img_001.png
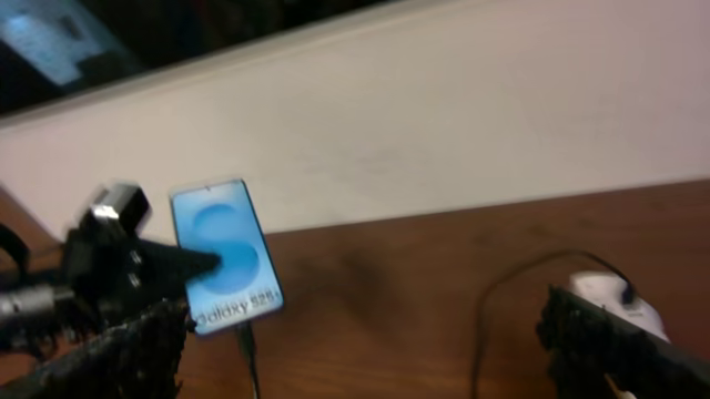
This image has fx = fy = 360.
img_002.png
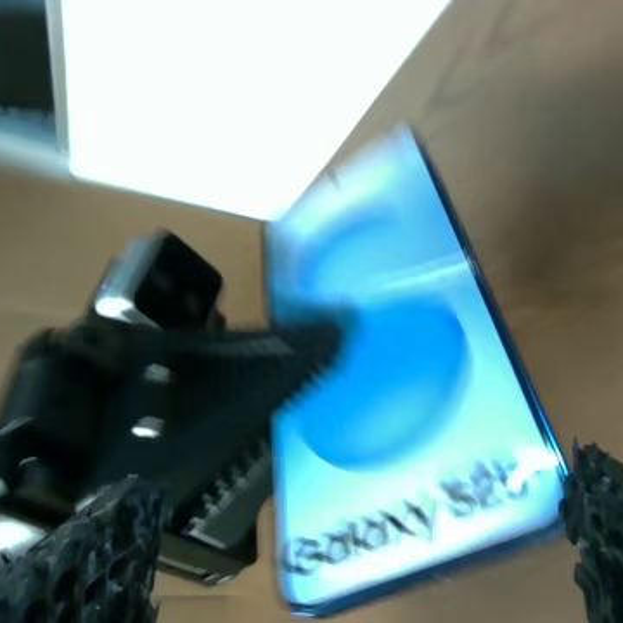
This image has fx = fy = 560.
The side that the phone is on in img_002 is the right.
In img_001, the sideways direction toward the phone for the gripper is left.
